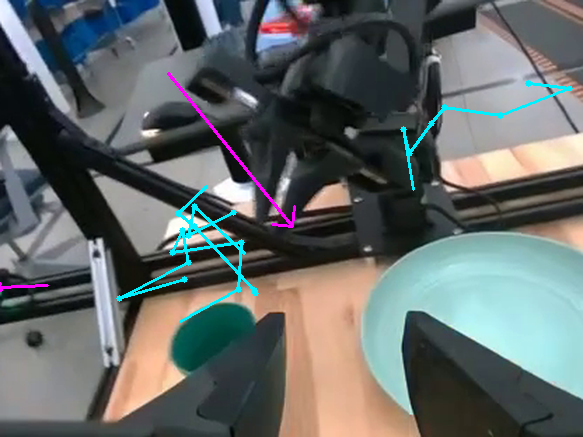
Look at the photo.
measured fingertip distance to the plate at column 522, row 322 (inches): 15.4
